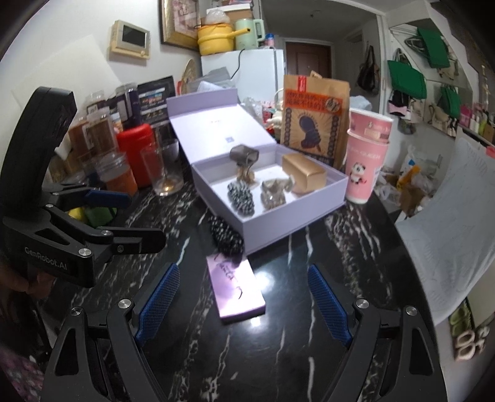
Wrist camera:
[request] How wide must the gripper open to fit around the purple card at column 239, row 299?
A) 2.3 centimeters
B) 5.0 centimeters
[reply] B)
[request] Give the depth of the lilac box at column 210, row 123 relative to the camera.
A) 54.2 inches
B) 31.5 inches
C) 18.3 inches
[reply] C)
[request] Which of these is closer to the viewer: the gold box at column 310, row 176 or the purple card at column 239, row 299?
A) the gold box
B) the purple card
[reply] B)
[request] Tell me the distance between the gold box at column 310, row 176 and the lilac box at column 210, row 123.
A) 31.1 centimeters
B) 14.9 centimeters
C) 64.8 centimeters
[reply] A)
